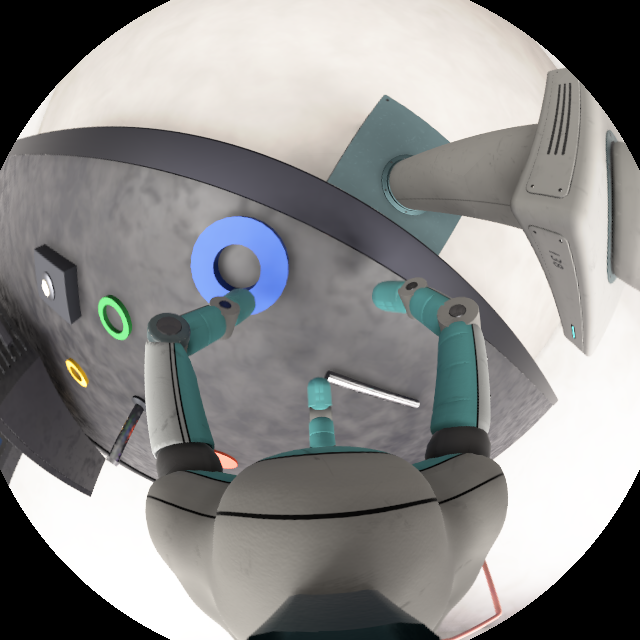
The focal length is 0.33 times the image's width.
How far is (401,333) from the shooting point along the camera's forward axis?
0.740ft

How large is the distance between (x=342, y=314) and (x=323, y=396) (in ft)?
0.27

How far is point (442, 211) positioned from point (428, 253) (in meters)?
0.34

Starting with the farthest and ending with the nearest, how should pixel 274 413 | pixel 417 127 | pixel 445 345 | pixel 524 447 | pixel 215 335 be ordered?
pixel 524 447
pixel 417 127
pixel 274 413
pixel 215 335
pixel 445 345

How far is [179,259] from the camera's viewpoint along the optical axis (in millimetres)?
169

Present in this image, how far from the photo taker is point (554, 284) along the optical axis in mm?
128

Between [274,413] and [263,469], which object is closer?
[263,469]

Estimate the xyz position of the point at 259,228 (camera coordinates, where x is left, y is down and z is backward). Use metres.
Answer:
(0.048, -0.072, -0.153)

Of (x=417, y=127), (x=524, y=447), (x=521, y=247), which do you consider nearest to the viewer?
(x=417, y=127)

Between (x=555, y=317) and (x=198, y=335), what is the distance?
2.83 metres

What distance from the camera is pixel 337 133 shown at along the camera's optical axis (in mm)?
661

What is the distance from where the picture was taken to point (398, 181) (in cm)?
46.3

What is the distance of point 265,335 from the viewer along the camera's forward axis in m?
0.22

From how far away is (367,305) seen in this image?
0.21m

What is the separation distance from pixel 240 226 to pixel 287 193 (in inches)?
1.80

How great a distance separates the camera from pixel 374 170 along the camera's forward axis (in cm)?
51.8

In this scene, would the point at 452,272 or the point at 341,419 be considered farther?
the point at 341,419

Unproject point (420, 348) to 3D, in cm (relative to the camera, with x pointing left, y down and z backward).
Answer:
(-12.3, 3.5, -23.9)

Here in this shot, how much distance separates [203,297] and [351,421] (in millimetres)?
271

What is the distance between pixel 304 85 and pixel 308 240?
1024 millimetres

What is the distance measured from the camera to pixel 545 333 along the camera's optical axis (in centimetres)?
135.4

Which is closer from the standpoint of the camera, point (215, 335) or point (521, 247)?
point (215, 335)

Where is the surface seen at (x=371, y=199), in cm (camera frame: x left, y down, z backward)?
(-15.7, -36.8, -56.5)
